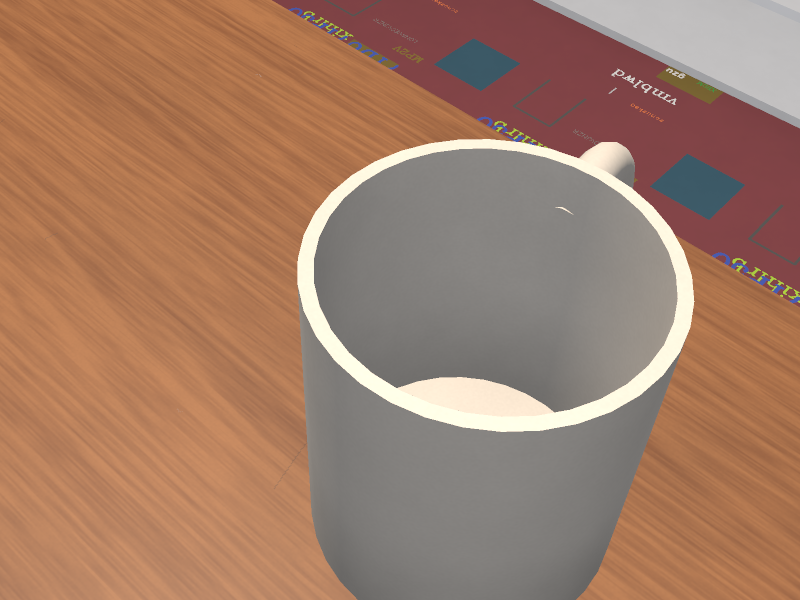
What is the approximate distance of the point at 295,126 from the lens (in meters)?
0.349

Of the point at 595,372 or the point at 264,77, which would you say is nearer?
the point at 595,372

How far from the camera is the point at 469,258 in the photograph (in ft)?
0.798

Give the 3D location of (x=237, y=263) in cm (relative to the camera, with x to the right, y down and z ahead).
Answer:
(-4.8, -1.1, 30.7)

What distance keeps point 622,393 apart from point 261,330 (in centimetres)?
13.7

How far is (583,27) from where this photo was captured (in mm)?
1509

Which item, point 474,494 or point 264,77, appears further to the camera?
point 264,77

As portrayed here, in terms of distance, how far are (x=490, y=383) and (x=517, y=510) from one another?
8.7cm

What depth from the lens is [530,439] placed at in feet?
0.570

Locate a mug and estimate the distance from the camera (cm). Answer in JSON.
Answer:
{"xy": [483, 331], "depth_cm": 26.3}

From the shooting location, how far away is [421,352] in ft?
0.876

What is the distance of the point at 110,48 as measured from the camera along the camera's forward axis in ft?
1.228

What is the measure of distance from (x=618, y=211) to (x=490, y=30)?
1.337 m

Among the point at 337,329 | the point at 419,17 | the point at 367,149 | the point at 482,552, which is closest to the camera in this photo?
the point at 482,552

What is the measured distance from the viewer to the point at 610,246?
221 millimetres

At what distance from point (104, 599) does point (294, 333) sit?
88mm

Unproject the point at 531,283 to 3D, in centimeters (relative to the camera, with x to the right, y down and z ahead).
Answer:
(3.1, -0.4, 24.5)

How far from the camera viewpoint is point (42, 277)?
301 mm
